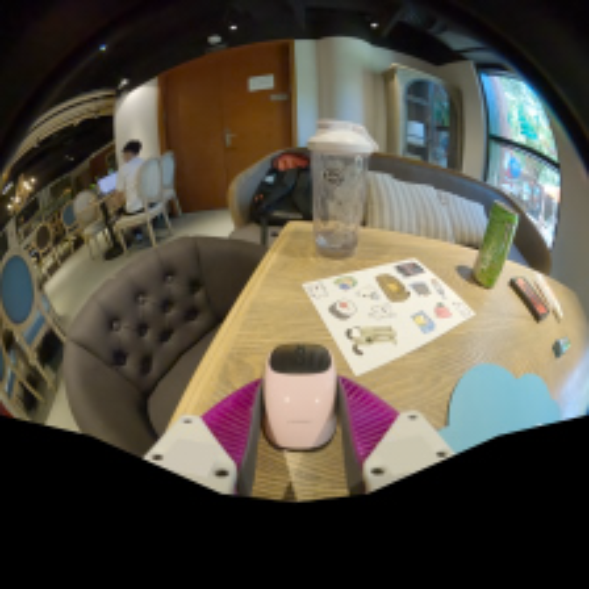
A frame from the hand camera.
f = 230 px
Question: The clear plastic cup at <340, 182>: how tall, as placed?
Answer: 16.2 centimetres.

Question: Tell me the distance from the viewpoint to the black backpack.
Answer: 105.3 centimetres.

